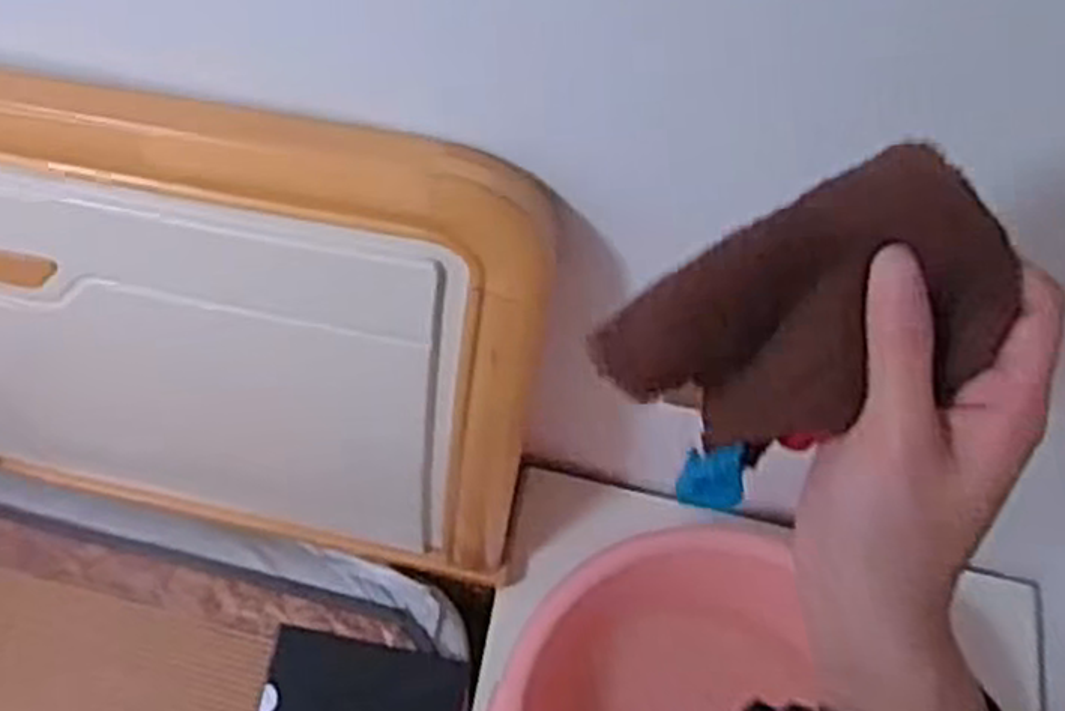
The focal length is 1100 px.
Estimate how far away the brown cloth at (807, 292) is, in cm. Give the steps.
Endpoints: (632, 401), (982, 202)
Physical size: about 13.6 cm
Size in pixels = sqrt((982 - 632)^2 + (401 - 202)^2) = 403 px
Distance from the camera = focal length * physical size / size in pixels = 1100 * 13.6 / 403 = 37.1 cm
